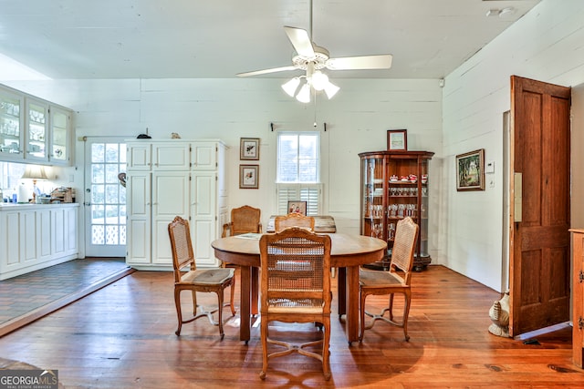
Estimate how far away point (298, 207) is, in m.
5.109
